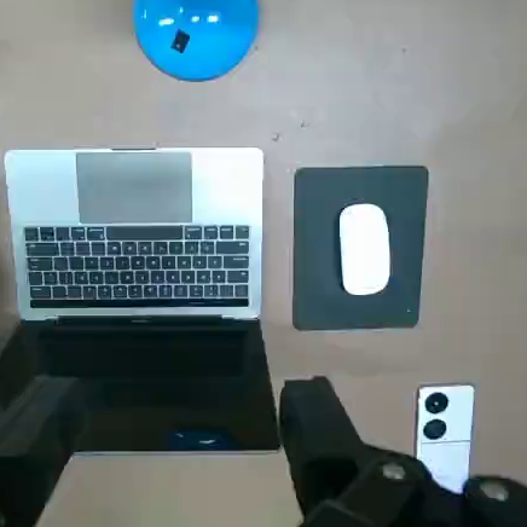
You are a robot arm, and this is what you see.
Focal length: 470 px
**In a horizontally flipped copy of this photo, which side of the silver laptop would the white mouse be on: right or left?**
left

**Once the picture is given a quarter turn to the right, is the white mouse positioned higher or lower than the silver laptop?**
lower

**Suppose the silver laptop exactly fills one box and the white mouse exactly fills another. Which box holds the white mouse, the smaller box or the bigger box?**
the smaller box

